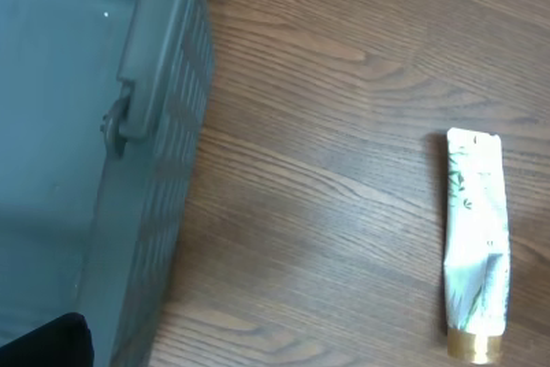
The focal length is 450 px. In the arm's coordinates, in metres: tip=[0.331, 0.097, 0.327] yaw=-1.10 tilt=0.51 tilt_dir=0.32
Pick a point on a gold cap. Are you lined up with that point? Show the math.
Gold cap: pixel (475, 349)
Going straight down, the gripper lands at: (287, 232)
Gap right in the picture: about 0.166 m
Gap up in the picture: about -0.100 m
Picture right, in the arm's axes = (cos(yaw), sin(yaw)) = (cos(-1.10), sin(-1.10)) = (0.454, -0.891)
Picture up, in the arm's axes = (-sin(yaw), cos(yaw)) = (0.891, 0.454)
Move = gap right * picture right + gap up * picture up = 0.166 * (0.454, -0.891) + (-0.100) * (0.891, 0.454) = (-0.014, -0.193) m
New position = tip + move = (0.331, 0.097) + (-0.014, -0.193) = (0.317, -0.096) m
Length of the move = sqrt((-0.014)^2 + (-0.193)^2) = 0.194 m
Lined up (within 0.02 m)? 0.194 >= 0.02, so no
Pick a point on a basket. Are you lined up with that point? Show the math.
Basket: pixel (47, 52)
Going straight down, the gripper lands at: (287, 232)
Gap right in the picture: about -0.223 m
Gap up in the picture: about 0.163 m
Picture right, in the arm's axes = (cos(yaw), sin(yaw)) = (cos(-1.10), sin(-1.10)) = (0.454, -0.891)
Picture up, in the arm's axes = (-sin(yaw), cos(yaw)) = (0.891, 0.454)
Move = gap right * picture right + gap up * picture up = -0.223 * (0.454, -0.891) + 0.163 * (0.891, 0.454) = (0.044, 0.273) m
New position = tip + move = (0.331, 0.097) + (0.044, 0.273) = (0.375, 0.370) m
Length of the move = sqrt(0.044^2 + 0.273^2) = 0.277 m
Lined up (within 0.02 m)? 0.277 >= 0.02, so no
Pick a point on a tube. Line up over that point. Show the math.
Tube: pixel (478, 241)
Going straight down, the gripper lands at: (287, 232)
Gap right in the picture: about 0.171 m
Gap up in the picture: about -0.005 m
Picture right, in the arm's axes = (cos(yaw), sin(yaw)) = (cos(-1.10), sin(-1.10)) = (0.454, -0.891)
Picture up, in the arm's axes = (-sin(yaw), cos(yaw)) = (0.891, 0.454)
Move = gap right * picture right + gap up * picture up = 0.171 * (0.454, -0.891) + (-0.005) * (0.891, 0.454) = (0.073, -0.155) m
New position = tip + move = (0.331, 0.097) + (0.073, -0.155) = (0.404, -0.058) m
Length of the move = sqrt(0.073^2 + (-0.155)^2) = 0.171 m
Lined up before the move (within 0.02 m)? 0.171 >= 0.02, so no
